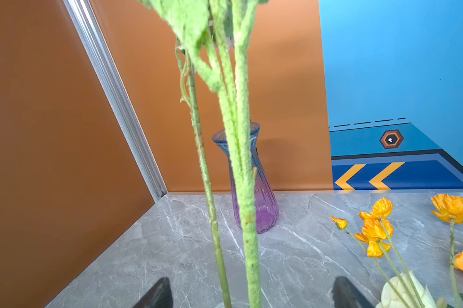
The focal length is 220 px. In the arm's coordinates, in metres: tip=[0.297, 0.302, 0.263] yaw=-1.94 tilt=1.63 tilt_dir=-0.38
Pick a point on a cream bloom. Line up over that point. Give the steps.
Cream bloom: pixel (400, 306)
Spot straight below the gripper: below the picture
Offset right in the picture ~ 0.139 m
Offset up in the picture ~ 0.119 m
Picture right, in the arm's axes = (cos(yaw), sin(yaw)) = (cos(-1.94), sin(-1.94)) = (-0.361, -0.933)
Picture up, in the arm's axes = (-sin(yaw), cos(yaw)) = (0.933, -0.361)
Move = offset right * picture right + offset up * picture up = 0.139 * (-0.361, -0.933) + 0.119 * (0.933, -0.361) = (0.061, -0.173) m
New position = tip + move = (0.297, 0.302) + (0.061, -0.173) = (0.358, 0.129) m
Distance to move = sqrt(0.061**2 + (-0.173)**2) = 0.183 m
Lined up already (within 0.02 m)? 0.183 >= 0.02, so no
